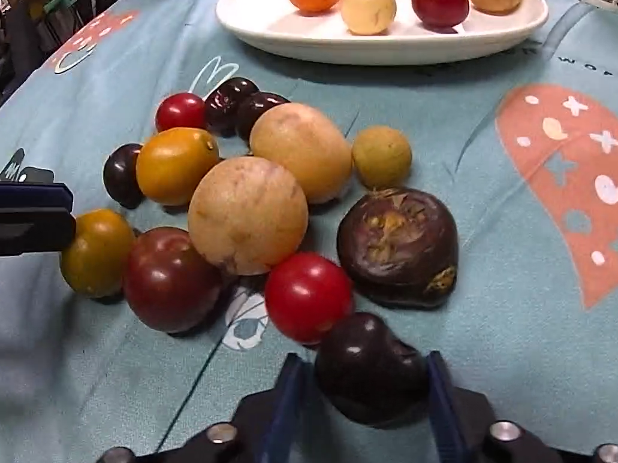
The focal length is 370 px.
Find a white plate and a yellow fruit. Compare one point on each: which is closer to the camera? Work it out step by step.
White plate: pixel (254, 9), depth ≈ 23.7 cm
Yellow fruit: pixel (380, 150), depth ≈ 14.4 cm
Comparison: 14.4 < 23.7
Closer: yellow fruit
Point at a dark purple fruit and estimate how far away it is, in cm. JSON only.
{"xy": [374, 377], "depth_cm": 10.2}
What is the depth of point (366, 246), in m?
0.120
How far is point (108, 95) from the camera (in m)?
0.223
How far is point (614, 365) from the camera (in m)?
0.118
